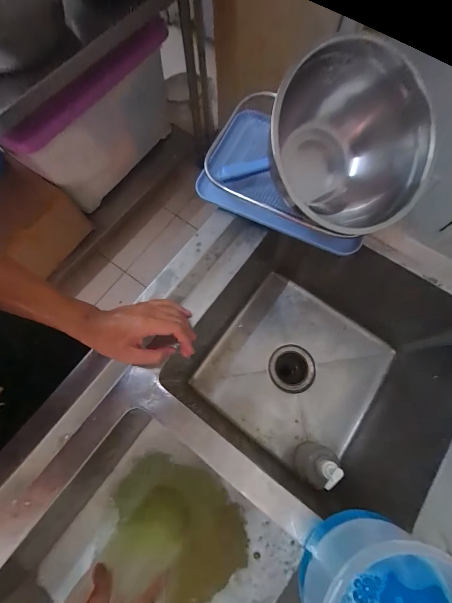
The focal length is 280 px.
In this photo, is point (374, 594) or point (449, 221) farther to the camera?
point (449, 221)

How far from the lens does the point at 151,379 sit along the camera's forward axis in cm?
42.8

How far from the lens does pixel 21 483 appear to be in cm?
37.9

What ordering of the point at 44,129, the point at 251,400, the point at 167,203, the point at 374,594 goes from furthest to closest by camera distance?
1. the point at 167,203
2. the point at 44,129
3. the point at 251,400
4. the point at 374,594

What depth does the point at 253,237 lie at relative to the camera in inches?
19.28

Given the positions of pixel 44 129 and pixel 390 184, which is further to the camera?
pixel 44 129

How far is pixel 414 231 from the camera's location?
451 mm

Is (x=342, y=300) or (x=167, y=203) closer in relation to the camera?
(x=342, y=300)

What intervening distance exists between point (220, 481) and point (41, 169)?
1.513m

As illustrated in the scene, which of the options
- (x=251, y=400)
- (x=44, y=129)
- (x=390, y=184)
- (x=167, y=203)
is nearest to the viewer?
(x=390, y=184)

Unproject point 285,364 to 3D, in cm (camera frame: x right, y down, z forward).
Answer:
(16.4, 17.2, 76.7)

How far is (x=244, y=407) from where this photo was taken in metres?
0.693

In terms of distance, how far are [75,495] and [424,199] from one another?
758 mm

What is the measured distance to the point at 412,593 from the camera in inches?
12.45

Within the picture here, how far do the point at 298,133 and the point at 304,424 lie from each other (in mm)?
615

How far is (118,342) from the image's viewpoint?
0.381m

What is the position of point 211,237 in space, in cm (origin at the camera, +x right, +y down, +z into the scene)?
(-2.5, -11.2, 48.3)

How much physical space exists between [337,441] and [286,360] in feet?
0.731

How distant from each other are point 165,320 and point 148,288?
9.9 centimetres

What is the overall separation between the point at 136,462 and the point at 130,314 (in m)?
0.406

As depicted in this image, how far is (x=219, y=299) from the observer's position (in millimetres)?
633

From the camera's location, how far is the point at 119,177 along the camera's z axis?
4.739ft

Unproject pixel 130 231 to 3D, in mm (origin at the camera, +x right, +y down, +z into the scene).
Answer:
(-477, -349, 1388)
